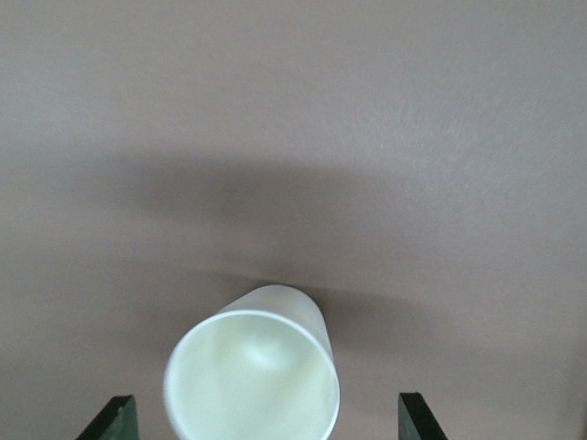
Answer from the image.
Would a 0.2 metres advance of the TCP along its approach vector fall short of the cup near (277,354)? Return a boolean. false
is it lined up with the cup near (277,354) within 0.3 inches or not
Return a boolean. false
